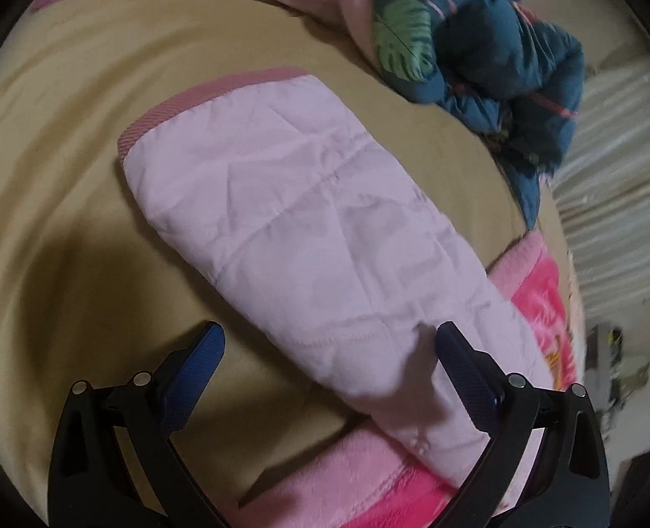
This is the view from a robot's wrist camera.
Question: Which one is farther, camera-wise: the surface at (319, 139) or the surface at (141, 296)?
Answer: surface at (319, 139)

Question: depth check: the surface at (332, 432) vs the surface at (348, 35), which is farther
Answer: surface at (348, 35)

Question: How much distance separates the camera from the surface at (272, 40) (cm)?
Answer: 19.1

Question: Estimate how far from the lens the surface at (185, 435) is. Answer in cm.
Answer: 8.8

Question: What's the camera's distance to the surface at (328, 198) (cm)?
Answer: 13.0

